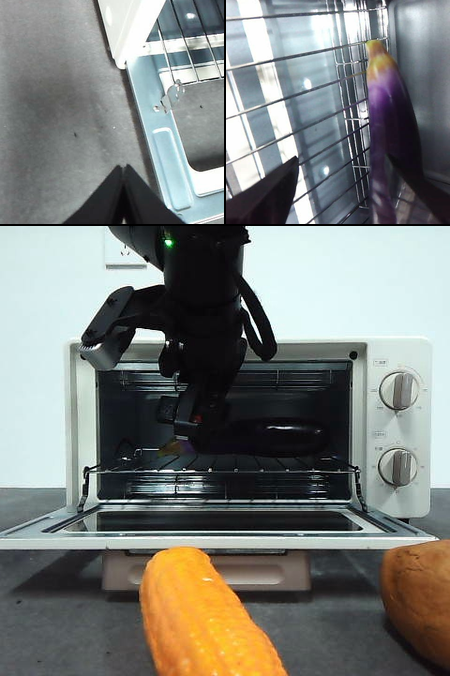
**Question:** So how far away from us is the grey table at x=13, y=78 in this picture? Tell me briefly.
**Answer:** Estimated at 30.5 centimeters.

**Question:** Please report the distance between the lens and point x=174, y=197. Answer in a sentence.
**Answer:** Point x=174, y=197 sits about 24.7 centimeters away.

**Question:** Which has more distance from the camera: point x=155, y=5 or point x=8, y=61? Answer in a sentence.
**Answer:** The farther one is point x=8, y=61.

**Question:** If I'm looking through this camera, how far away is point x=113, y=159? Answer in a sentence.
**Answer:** Point x=113, y=159 sits about 29.3 centimeters away.

